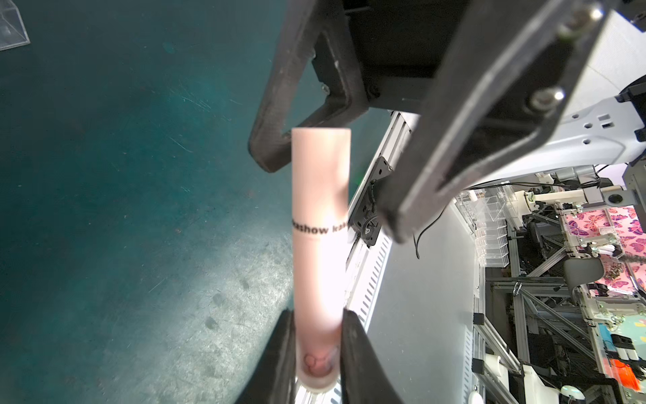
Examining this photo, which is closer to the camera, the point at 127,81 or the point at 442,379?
the point at 127,81

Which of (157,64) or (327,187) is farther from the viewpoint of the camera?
(157,64)

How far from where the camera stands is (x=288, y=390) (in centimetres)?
7.1

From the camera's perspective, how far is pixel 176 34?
29.4cm

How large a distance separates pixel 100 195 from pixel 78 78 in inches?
4.41

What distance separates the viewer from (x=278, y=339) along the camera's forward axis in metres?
0.075

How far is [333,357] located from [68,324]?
0.230m

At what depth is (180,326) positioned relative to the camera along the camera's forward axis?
0.224m

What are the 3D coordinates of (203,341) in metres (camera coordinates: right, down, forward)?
(-0.120, 0.141, 0.233)

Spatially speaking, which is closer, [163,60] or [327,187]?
[327,187]

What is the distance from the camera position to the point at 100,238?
20.3 centimetres

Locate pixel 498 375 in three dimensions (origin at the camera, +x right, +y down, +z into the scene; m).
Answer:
(0.477, 0.450, 0.600)

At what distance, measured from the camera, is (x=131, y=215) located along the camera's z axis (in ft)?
0.725

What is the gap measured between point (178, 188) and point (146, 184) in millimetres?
28

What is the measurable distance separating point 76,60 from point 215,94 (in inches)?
5.16

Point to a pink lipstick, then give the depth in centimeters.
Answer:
(319, 228), 7.0 centimeters

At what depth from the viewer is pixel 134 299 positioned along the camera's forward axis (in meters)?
0.208

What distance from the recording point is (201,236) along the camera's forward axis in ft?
0.838
